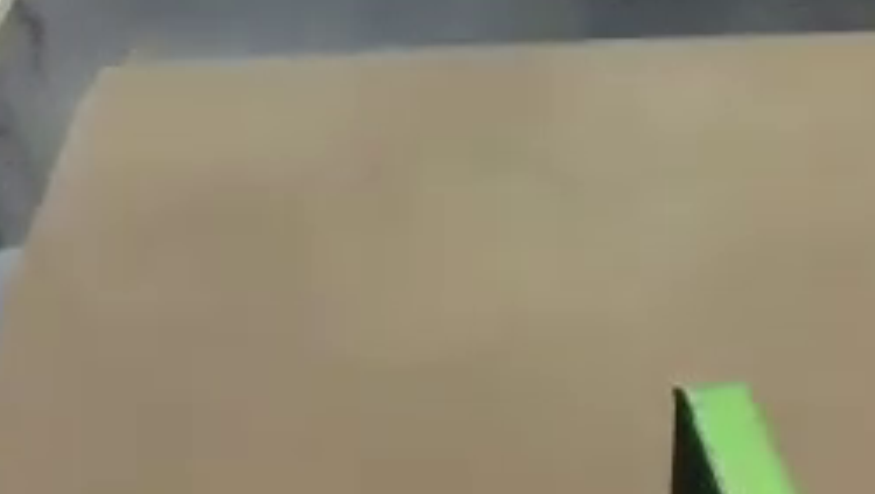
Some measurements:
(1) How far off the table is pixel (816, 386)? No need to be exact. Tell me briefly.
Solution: Measured up from the table, pixel (816, 386) is at 0mm.
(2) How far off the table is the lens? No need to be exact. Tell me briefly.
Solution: The lens's height over the table is 491mm.
